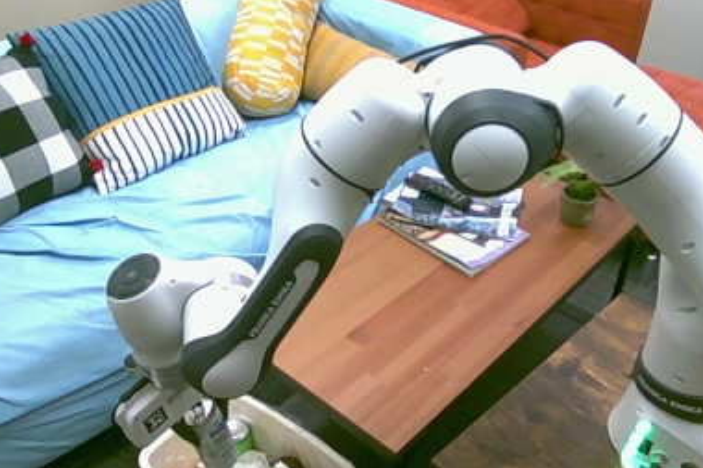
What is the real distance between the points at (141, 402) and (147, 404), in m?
0.007
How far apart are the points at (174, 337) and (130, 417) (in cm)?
13.3
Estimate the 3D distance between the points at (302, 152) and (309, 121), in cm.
3.5
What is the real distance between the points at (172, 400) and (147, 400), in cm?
4.4
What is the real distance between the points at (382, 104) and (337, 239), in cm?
14.8
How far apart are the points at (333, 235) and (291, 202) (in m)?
0.056
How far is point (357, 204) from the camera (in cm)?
78.1
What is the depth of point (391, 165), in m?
0.767
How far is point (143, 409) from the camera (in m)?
0.939
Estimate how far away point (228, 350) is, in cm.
80.0
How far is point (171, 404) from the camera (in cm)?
97.6
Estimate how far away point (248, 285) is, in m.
0.886
